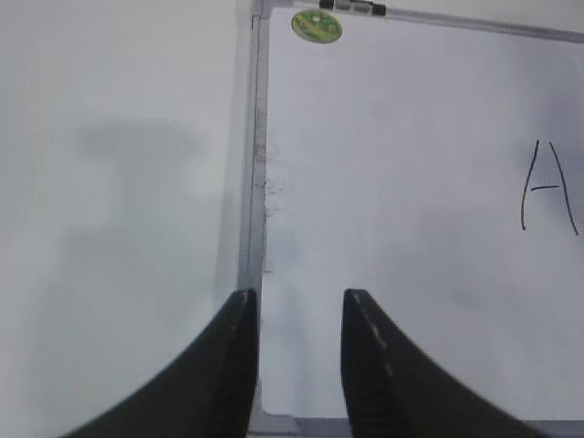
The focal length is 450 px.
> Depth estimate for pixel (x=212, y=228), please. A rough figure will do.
Roughly 34 cm from the viewpoint.
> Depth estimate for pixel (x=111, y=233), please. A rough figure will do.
Roughly 33 cm from the viewpoint.
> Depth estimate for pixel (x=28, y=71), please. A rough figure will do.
Roughly 40 cm from the viewpoint.
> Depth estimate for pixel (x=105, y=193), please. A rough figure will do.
Roughly 35 cm from the viewpoint.
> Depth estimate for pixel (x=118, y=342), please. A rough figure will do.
Roughly 29 cm from the viewpoint.
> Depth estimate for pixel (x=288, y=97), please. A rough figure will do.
Roughly 42 cm from the viewpoint.
